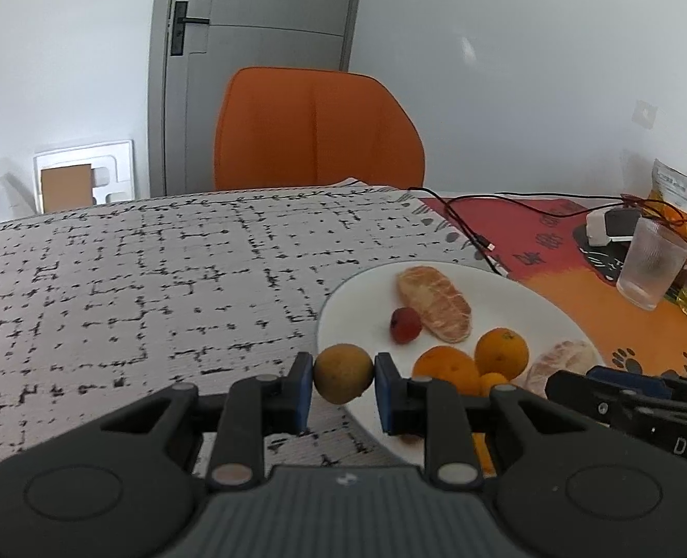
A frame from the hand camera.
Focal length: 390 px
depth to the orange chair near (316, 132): 76.8 centimetres
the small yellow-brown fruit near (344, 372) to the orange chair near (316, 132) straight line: 72.2 centimetres
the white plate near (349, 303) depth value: 26.2 centimetres
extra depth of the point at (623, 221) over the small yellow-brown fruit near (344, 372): 37.1 centimetres
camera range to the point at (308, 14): 137.8 centimetres
